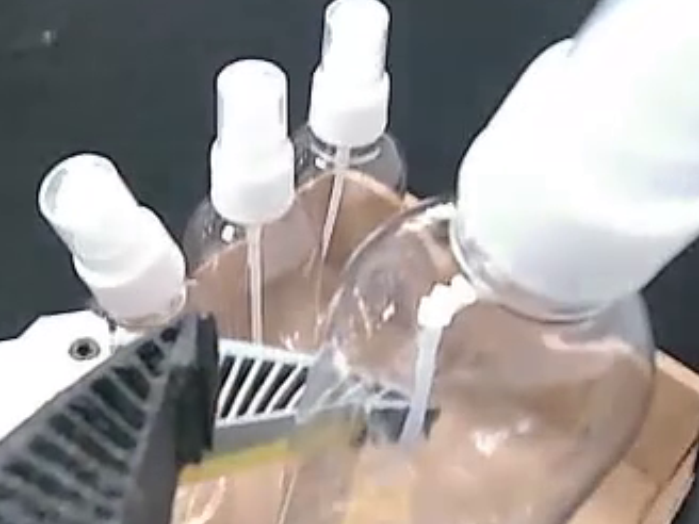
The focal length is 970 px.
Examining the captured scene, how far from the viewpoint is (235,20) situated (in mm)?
454

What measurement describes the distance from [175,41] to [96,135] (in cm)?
6.8

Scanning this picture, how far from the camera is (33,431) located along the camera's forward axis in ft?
0.33

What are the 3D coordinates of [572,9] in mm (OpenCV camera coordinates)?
(112, -127, 482)

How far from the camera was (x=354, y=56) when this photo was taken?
26.9cm

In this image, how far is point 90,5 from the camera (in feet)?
1.48

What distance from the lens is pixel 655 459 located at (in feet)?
1.08

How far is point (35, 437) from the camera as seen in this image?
0.10m

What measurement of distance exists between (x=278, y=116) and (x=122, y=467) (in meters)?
0.17

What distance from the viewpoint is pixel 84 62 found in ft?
1.41

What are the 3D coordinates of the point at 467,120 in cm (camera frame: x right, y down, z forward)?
(5.3, -6.3, 42.8)

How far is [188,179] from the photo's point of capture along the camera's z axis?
0.39m

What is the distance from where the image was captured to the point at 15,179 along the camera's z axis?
15.17 inches

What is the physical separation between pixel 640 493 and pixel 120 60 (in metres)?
0.28

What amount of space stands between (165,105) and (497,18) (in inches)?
6.73

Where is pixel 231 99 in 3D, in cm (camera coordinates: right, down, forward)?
(-3.1, -4.3, 24.9)

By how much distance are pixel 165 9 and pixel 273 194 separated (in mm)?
223
